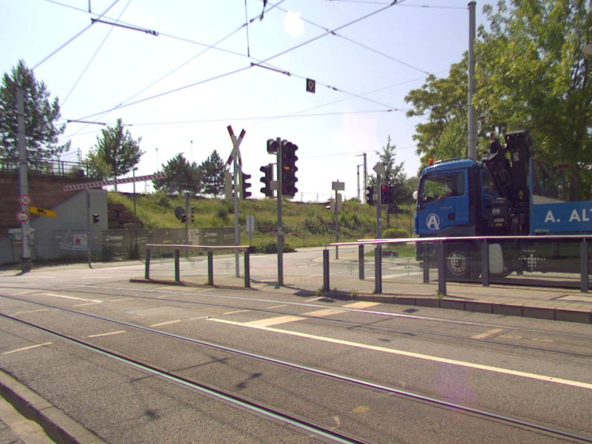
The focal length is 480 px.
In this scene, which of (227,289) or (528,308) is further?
(227,289)

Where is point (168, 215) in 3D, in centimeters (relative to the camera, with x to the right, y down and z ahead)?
(-1352, -60, 5349)

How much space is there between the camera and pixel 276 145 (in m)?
12.2

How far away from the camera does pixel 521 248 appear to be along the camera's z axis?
1042 cm

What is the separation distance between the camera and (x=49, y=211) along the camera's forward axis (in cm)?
3420

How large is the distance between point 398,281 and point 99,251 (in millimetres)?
29374

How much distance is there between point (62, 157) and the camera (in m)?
41.2

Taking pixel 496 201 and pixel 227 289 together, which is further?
pixel 227 289

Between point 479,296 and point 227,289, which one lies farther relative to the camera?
point 227,289

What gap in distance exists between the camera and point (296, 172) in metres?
12.5

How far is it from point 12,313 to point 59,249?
25114 mm

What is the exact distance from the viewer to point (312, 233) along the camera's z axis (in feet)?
194

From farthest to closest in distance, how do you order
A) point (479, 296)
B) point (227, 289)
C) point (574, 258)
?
point (227, 289) → point (574, 258) → point (479, 296)

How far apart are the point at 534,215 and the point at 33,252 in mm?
31803

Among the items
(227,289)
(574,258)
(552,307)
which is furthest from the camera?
(227,289)

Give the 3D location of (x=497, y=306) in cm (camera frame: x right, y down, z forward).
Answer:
(323, 132, 738)

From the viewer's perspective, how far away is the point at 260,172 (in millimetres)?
12687

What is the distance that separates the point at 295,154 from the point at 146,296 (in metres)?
5.17

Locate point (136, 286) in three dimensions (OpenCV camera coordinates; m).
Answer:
(-4.73, 1.91, 14.99)

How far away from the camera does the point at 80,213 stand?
35.4 meters

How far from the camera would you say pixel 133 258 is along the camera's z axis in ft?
111

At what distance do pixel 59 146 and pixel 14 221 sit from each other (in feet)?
31.8

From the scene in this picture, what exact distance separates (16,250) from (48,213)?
5.38m
